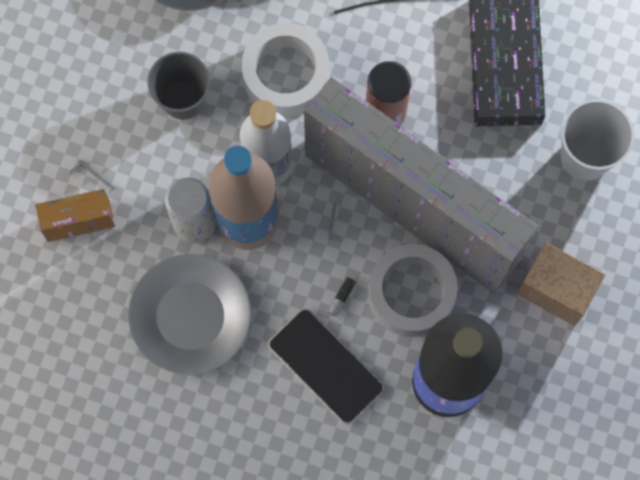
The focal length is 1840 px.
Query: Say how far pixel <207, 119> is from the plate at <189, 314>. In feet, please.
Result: 0.8 ft
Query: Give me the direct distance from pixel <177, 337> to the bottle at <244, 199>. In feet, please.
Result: 0.9 ft
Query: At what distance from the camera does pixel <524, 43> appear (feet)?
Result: 7.5 ft
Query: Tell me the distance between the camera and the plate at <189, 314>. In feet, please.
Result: 7.4 ft
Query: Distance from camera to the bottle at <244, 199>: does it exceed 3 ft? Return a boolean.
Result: True
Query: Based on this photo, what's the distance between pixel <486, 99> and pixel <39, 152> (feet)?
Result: 1.8 ft
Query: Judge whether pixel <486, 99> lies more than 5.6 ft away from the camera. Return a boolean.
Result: True
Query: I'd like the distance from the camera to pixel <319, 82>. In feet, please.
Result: 7.5 ft
